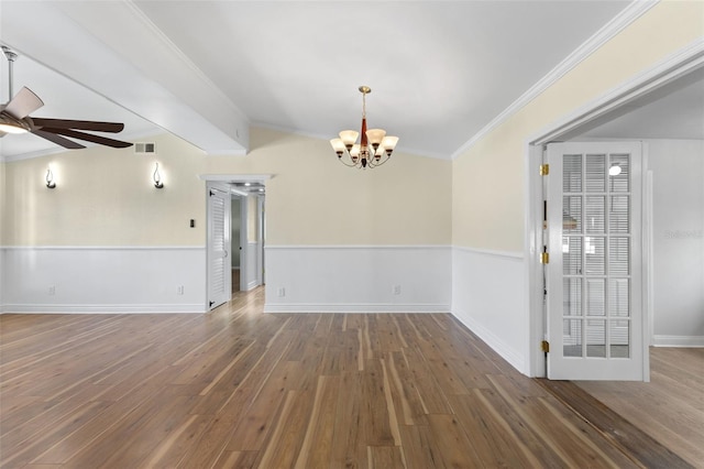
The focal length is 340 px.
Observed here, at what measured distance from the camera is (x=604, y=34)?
2189 millimetres

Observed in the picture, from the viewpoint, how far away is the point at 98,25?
2270 mm

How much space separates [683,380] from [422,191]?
3.76 meters

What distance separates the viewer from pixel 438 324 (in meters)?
4.94

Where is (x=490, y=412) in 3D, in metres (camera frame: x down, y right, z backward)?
(1.30, 1.01, -2.48)

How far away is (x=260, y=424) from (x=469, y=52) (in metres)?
3.17

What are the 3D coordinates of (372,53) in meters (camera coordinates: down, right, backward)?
(-1.53, 0.17, -2.87)

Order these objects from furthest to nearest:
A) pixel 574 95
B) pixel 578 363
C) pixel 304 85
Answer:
pixel 304 85 → pixel 578 363 → pixel 574 95

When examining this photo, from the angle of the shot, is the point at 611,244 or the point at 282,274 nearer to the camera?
the point at 611,244

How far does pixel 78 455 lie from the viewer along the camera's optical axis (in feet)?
6.63

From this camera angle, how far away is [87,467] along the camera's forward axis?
1.91 metres

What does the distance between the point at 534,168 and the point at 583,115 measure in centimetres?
73

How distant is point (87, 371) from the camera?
10.7 ft

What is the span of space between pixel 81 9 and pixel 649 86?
347cm

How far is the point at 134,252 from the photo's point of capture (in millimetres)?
5664

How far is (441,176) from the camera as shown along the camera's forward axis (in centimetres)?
567

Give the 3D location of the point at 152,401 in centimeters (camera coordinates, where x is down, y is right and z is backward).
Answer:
(131, -157, -267)

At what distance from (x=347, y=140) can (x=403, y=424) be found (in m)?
2.61

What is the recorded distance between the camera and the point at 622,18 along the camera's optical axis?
2.04 metres

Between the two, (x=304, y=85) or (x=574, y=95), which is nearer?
(x=574, y=95)

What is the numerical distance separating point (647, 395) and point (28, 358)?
5903 millimetres

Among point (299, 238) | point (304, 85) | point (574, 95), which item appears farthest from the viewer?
point (299, 238)

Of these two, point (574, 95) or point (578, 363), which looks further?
point (578, 363)
